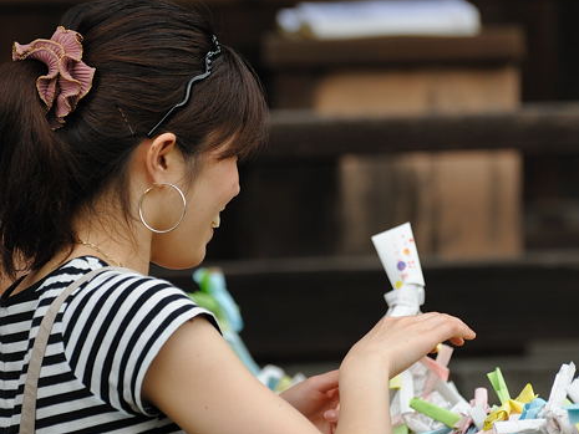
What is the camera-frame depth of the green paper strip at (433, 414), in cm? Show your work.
Opposite edges: (410, 401), (458, 423)
True span across the line of sight: about 6.1 cm
Span in pixels = sqrt((458 - 410)^2 + (423 - 401)^2) = 53 px
Focal length: about 2660 px
Depth = focal length * true span / span in pixels = 2660 * 6.1 / 53 = 306.2 cm
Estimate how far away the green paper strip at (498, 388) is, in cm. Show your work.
Opposite edges: (492, 370), (506, 403)
True span across the line of sight: about 4.1 cm
Span in pixels = sqrt((506 - 492)^2 + (403 - 370)^2) = 36 px
Depth = focal length * true span / span in pixels = 2660 * 4.1 / 36 = 302.9 cm
